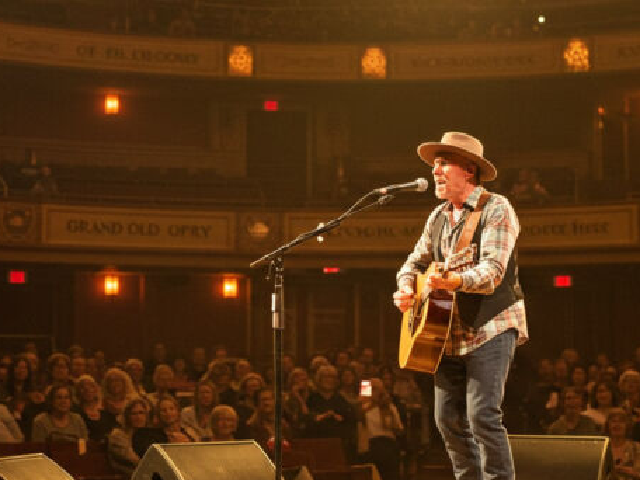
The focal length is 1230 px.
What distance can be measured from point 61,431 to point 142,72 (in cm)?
1051

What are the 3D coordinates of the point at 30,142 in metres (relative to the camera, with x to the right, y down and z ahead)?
(-4.55, -1.53, 18.96)

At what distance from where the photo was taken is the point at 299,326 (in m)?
19.6

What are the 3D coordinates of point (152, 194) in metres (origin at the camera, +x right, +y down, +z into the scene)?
(-2.52, -0.68, 18.30)

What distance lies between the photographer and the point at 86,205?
16891 mm

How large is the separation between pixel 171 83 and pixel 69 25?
1.82m

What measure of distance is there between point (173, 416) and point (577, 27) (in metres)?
12.6

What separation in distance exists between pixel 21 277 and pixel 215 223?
3.04 meters

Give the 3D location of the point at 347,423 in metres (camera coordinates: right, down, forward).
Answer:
(0.22, 1.48, 10.06)

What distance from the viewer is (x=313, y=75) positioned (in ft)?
61.9

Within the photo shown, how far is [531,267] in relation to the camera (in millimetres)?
18516

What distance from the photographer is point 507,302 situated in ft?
14.6

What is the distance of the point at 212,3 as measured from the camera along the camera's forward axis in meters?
20.1

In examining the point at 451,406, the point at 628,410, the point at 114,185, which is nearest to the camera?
the point at 451,406

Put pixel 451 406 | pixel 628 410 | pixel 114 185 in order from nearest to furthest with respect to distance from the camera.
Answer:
pixel 451 406, pixel 628 410, pixel 114 185

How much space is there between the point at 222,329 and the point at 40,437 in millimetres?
10705

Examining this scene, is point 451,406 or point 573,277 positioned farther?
point 573,277

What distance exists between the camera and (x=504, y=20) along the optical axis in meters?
19.6

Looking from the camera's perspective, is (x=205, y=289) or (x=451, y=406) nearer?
(x=451, y=406)

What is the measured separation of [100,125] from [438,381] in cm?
1568

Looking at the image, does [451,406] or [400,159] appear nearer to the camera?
[451,406]

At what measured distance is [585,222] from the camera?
17257 mm

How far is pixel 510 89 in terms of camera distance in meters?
19.7
